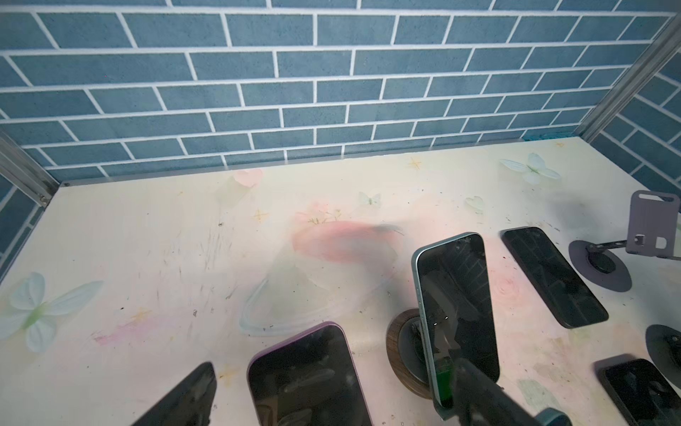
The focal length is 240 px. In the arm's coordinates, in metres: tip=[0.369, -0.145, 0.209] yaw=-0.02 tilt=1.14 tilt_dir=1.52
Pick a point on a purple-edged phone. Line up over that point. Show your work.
Purple-edged phone: pixel (305, 376)
Where the gripper would land: (320, 399)
Offset right in the image ≈ -0.010 m
Offset up in the image ≈ 0.012 m
Image right, in the arm's axes = (cos(yaw), sin(yaw)) = (cos(-0.02), sin(-0.02)) = (1.000, -0.020)
Image up, in the arm's axes = (-sin(yaw), cos(yaw)) = (0.020, 1.000)
Move = offset right × image right + offset up × image up = -0.010 × (1.000, -0.020) + 0.012 × (0.020, 1.000) = (-0.010, 0.012) m
Goal = tip + move = (0.369, -0.145) + (-0.010, 0.012) = (0.359, -0.133) m
Distance to move = √((-0.010)² + 0.012²) = 0.016 m
Lined up before moving (within 0.02 m)? 0.016 < 0.02, so yes
